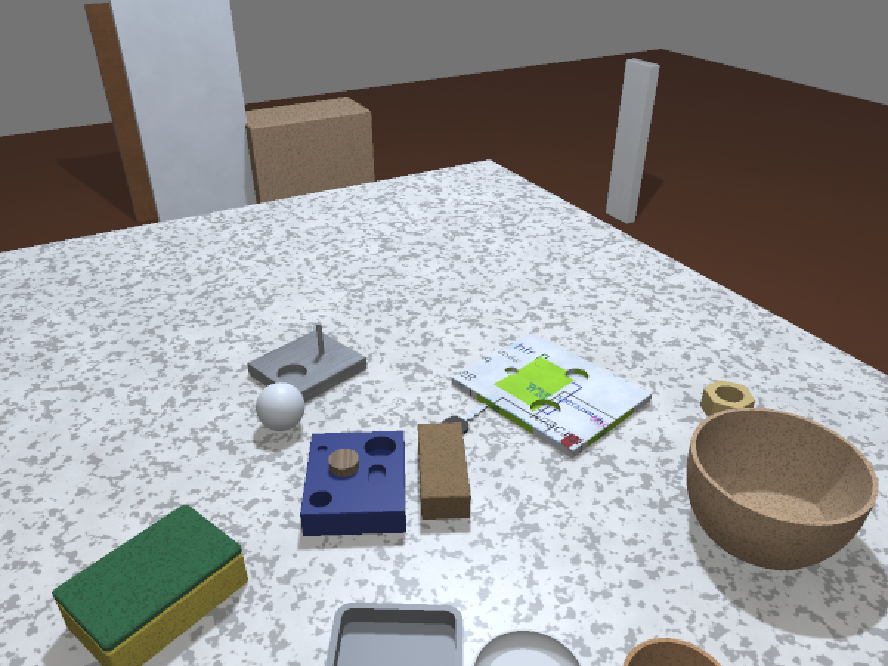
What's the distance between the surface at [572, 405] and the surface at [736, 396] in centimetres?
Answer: 15.2
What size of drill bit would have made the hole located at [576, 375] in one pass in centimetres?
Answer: 2.2
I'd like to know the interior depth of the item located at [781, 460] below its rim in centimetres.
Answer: 5.7
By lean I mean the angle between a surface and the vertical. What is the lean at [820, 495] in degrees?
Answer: 25
